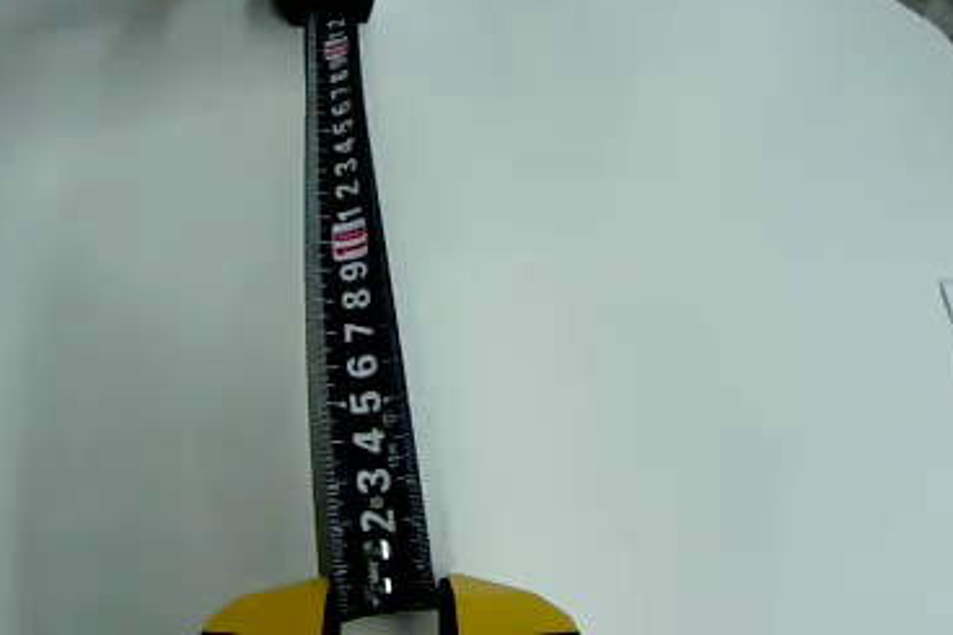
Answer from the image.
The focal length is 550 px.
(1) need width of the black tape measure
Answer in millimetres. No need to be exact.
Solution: 24 mm
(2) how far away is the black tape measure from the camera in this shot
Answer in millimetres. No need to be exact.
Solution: 123 mm
